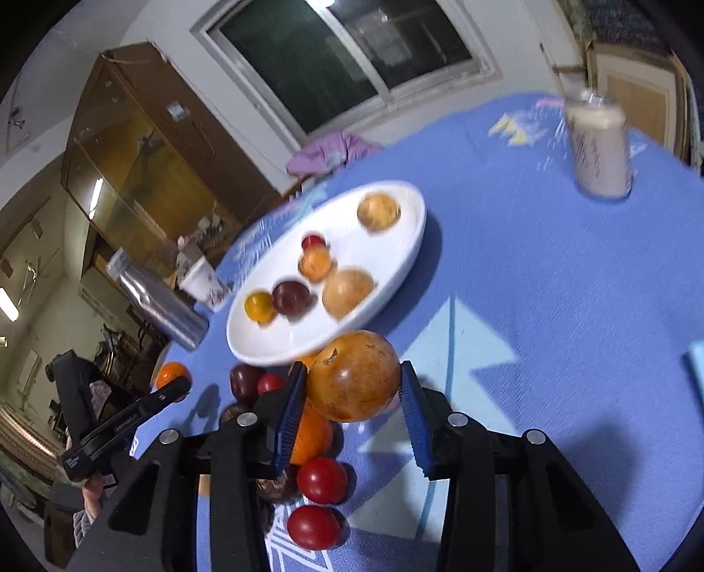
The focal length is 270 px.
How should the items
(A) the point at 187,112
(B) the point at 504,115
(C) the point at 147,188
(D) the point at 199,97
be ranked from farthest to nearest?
(C) the point at 147,188
(D) the point at 199,97
(A) the point at 187,112
(B) the point at 504,115

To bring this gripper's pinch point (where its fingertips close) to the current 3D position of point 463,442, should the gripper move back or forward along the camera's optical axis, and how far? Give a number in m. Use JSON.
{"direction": "back", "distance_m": 0.064}

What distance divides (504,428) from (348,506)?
0.101 m

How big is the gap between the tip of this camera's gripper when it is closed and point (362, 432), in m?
0.059

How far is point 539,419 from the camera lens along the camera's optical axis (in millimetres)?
106

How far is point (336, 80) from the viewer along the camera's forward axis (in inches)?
42.18

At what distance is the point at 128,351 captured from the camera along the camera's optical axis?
2557 millimetres

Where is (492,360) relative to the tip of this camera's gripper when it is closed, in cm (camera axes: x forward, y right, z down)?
(1.5, 8.2, -0.1)

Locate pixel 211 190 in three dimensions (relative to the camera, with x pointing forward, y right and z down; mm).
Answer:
(1046, -653, -503)

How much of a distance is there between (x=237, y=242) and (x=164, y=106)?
3.233ft

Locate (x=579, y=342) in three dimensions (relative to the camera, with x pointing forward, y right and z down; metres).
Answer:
(0.114, 0.130, 0.024)

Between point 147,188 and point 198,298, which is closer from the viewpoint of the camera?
point 198,298

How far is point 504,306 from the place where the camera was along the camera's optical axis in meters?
0.161

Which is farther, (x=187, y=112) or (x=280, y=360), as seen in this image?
(x=187, y=112)

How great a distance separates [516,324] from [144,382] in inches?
151.39

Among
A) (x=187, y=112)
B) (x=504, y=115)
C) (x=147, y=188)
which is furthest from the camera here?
(x=147, y=188)

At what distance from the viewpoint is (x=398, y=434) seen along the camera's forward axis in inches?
5.80

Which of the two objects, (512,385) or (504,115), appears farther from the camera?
(504,115)

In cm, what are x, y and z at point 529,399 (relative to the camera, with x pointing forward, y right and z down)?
(11.6, 9.4, 5.3)

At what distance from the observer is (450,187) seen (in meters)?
0.288

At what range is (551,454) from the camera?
0.173 ft

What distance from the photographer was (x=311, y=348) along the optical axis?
184mm

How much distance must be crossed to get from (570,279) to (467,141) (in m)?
0.312

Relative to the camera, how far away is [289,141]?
1290 mm

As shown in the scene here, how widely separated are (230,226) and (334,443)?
136.8cm

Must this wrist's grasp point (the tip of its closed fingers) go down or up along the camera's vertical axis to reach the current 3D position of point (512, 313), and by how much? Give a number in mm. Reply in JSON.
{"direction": "up", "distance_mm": 28}

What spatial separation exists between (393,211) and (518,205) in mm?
130
